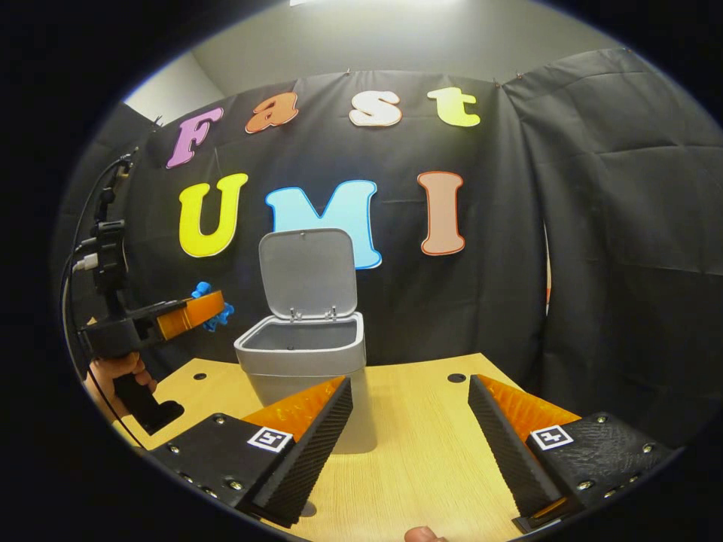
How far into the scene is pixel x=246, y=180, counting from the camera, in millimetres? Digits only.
693
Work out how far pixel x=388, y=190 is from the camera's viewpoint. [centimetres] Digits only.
68.5
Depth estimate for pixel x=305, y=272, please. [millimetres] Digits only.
457
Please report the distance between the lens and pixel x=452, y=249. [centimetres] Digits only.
71.7
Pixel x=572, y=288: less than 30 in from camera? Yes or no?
yes
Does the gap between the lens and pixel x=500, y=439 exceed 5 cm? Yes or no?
yes
